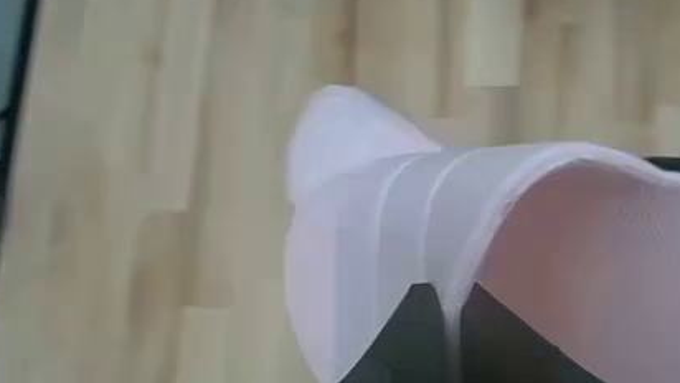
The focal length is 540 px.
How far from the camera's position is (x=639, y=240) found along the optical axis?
0.142m

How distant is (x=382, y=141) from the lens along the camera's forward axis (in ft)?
1.304

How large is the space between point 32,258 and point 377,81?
0.352 meters

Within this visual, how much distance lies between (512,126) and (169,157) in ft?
0.972

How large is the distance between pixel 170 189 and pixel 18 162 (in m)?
0.172

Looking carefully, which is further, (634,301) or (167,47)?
(167,47)

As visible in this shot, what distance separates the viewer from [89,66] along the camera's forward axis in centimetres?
54.5

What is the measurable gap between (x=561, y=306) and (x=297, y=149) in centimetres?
32.3

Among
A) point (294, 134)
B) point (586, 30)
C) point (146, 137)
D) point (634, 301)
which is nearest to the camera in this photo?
point (634, 301)

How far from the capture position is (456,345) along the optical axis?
8.8cm

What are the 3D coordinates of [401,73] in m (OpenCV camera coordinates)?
(0.052, -0.096, 0.440)

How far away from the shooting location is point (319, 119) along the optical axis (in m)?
0.443

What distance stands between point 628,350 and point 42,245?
51.2cm

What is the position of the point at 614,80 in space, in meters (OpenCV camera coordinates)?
(0.206, -0.084, 0.384)

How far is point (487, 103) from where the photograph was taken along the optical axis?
1.352ft

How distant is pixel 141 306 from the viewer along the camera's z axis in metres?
0.469

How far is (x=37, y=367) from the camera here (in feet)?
1.606

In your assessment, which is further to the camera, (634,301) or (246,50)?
(246,50)

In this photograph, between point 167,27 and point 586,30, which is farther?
point 167,27

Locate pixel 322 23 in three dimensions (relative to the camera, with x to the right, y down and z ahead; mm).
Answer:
(-13, -145, 474)

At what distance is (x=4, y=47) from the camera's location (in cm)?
59.0

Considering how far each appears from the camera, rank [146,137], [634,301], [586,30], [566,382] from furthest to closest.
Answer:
[146,137] → [586,30] → [634,301] → [566,382]

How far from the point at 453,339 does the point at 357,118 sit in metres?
0.347
